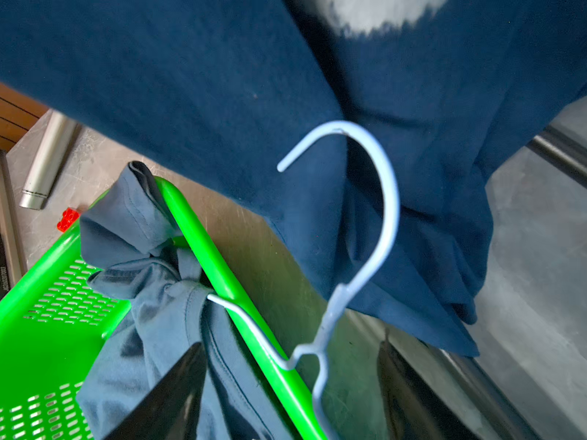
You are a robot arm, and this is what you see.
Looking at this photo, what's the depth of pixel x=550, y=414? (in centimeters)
In camera coordinates, pixel x=550, y=414 has a depth of 17.3 centimeters.

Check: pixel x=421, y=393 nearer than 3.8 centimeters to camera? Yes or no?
No

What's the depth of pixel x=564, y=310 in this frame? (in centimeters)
From the lens, pixel x=564, y=310 is about 18.4 centimeters away.

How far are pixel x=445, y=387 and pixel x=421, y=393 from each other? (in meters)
As the crow flies, pixel x=445, y=387 to pixel x=421, y=393 is 0.166 meters.

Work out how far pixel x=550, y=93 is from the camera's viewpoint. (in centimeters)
The distance between the lens and pixel x=550, y=93 is 15.2 centimeters.

